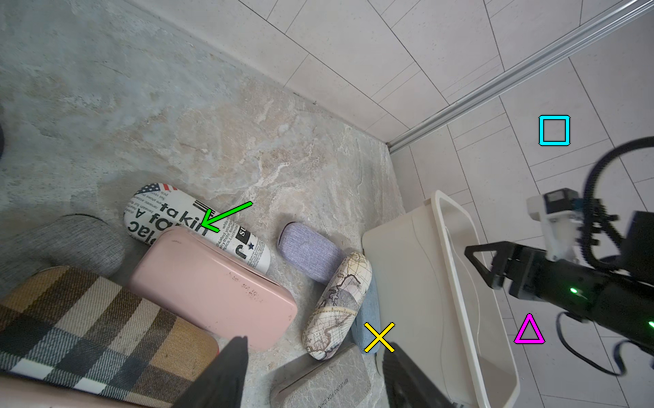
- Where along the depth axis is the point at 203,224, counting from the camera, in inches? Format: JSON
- {"value_in": 9.5}
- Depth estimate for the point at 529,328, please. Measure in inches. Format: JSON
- {"value_in": 21.0}
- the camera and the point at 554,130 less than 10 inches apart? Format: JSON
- {"value": false}
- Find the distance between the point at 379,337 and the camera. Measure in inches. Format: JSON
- {"value_in": 15.1}
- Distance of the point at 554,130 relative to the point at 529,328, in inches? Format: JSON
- {"value_in": 17.0}
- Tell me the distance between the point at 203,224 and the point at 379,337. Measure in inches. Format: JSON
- {"value_in": 12.7}
